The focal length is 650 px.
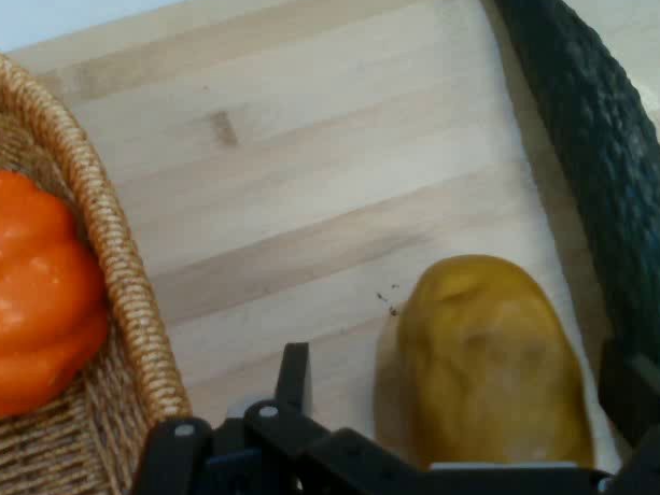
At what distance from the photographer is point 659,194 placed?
9.27 inches

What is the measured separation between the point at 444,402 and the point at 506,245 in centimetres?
10.3

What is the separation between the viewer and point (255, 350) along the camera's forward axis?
259mm

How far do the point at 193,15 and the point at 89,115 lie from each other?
0.073 metres

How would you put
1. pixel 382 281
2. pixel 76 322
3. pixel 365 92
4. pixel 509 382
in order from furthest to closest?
pixel 365 92 > pixel 382 281 > pixel 76 322 > pixel 509 382

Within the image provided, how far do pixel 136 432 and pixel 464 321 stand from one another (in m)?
0.123

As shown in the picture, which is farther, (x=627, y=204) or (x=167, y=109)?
(x=167, y=109)

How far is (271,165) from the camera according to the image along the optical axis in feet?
0.956

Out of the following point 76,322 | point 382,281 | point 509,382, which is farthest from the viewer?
point 382,281

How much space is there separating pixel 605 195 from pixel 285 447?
17.6 cm

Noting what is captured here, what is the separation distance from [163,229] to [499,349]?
0.511 ft

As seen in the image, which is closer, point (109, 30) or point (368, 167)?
point (368, 167)

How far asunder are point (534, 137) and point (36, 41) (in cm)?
25.6

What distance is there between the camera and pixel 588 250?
0.884 ft

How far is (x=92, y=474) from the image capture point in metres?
0.234

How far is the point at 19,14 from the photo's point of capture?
35.1 centimetres

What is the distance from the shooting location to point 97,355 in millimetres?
244

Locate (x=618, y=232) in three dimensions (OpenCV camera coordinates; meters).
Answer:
(0.104, -0.005, 0.237)

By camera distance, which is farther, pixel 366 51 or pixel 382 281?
pixel 366 51

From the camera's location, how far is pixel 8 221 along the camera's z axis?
0.642 ft

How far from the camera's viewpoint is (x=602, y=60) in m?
0.263

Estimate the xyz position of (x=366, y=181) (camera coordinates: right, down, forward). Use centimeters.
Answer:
(1.6, -2.9, 28.6)

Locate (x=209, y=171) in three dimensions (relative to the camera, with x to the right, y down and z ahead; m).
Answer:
(-0.054, -0.034, 0.291)
